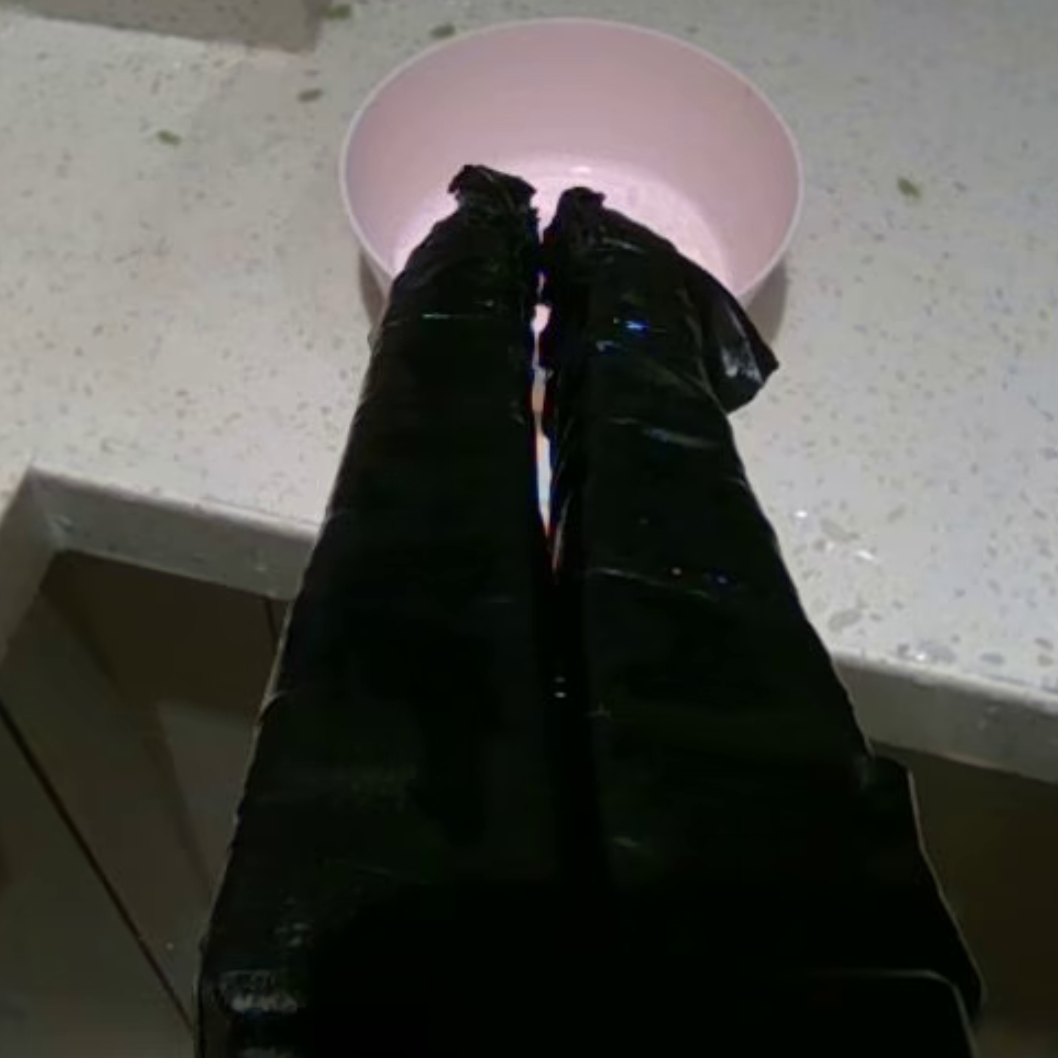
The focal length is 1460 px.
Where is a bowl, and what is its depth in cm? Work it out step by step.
Pixel: (608, 97)
Edges: (342, 161), (801, 176)
Apparent span = sqrt((801 - 342)^2 + (176 - 161)^2) = 459 px
Actual span ≈ 12.6 cm
Distance from the camera = focal length * actual span / apparent span = 1460 * 12.6 / 459 = 40.1 cm
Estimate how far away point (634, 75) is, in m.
0.43
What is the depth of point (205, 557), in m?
0.40
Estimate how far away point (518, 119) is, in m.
0.44
